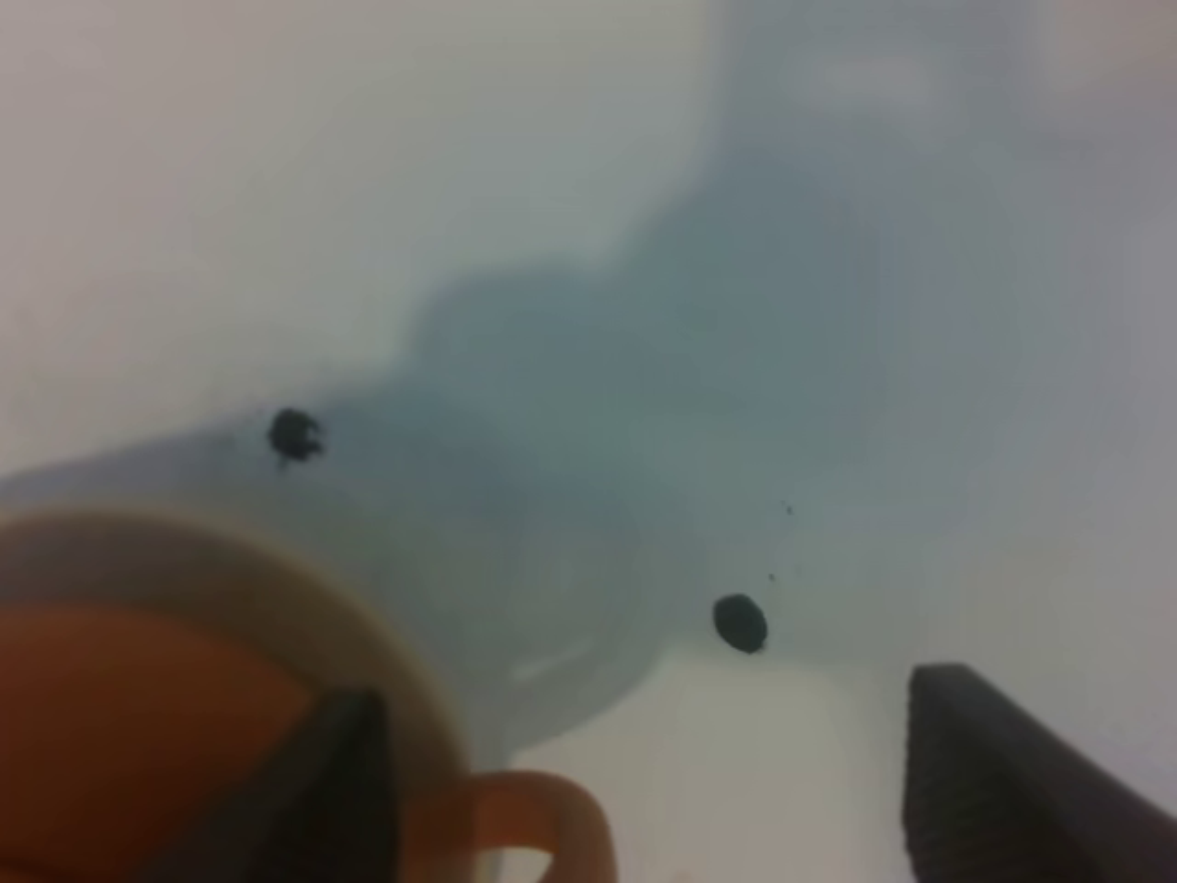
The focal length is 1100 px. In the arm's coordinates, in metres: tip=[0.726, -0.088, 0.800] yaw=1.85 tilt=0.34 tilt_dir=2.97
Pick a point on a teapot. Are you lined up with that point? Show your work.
Teapot: at (111, 738)
Going straight down, the gripper lands at: (560, 616)
Gap right in the picture ~ -0.063 m
Gap up in the picture ~ -0.009 m
Picture right, in the arm's axes = (cos(yaw), sin(yaw)) = (cos(1.85), sin(1.85)) = (-0.276, 0.961)
Picture up, in the arm's axes = (-sin(yaw), cos(yaw)) = (-0.961, -0.276)
Move = gap right * picture right + gap up * picture up = -0.063 * (-0.276, 0.961) + (-0.009) * (-0.961, -0.276) = (0.026, -0.058) m
New position = tip + move = (0.726, -0.088) + (0.026, -0.058) = (0.752, -0.146) m
Length of the move = sqrt(0.026**2 + (-0.058)**2) = 0.064 m
Lined up (within 0.02 m)? 0.064 >= 0.02, so no
